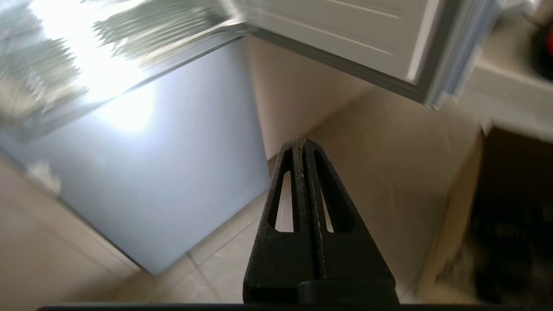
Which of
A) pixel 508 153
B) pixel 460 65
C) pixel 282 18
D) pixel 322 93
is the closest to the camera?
pixel 460 65

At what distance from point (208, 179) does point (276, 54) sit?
51.0 cm

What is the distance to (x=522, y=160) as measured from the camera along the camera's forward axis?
3.044ft

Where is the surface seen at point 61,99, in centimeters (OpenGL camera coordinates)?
(-44.8, 11.2, -58.4)

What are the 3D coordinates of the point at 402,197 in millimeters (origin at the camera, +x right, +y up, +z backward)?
(560, -192, -1245)

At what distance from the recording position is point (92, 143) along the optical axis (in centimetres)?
66.4

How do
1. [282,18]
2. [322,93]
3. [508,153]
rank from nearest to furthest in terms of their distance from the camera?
[282,18] → [508,153] → [322,93]

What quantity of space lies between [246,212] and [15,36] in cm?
95.1

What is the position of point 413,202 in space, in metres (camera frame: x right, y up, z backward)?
(0.598, -0.213, -1.222)

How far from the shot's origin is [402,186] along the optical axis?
1.28m

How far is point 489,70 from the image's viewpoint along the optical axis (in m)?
0.41

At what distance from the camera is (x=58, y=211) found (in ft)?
2.55

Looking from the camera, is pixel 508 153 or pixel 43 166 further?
pixel 508 153

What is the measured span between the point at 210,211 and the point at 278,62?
62.0 cm

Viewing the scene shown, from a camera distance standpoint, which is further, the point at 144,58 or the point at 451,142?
the point at 451,142

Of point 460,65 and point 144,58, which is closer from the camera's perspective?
point 460,65

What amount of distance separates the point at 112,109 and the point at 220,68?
29.5 cm

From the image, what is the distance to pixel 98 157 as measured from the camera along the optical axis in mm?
690

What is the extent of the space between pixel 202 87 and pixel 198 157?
0.23 m

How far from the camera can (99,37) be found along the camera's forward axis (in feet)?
1.86

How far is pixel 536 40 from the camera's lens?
0.41m

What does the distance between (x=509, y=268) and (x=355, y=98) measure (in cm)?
99.9

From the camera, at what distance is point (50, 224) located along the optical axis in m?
0.78
